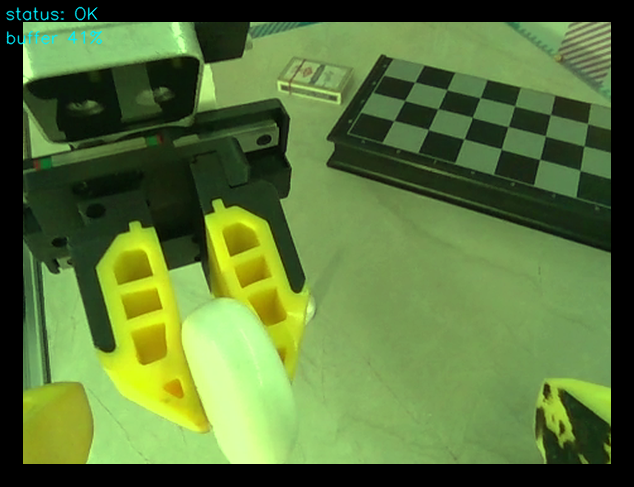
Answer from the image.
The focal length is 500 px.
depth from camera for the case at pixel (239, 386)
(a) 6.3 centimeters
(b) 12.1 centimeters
(b) 12.1 centimeters
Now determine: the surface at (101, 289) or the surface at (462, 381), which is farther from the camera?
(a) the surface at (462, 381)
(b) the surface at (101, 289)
(a) the surface at (462, 381)
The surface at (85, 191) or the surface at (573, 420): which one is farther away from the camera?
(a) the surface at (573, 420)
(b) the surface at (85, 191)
(b) the surface at (85, 191)
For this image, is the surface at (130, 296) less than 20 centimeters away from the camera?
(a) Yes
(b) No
(a) Yes
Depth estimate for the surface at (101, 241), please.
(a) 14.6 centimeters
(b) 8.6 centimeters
(a) 14.6 centimeters
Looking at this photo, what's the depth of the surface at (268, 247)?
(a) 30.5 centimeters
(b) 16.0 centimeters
(b) 16.0 centimeters
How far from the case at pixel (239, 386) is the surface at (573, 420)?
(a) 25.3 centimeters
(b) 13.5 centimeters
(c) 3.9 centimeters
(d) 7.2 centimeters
(d) 7.2 centimeters
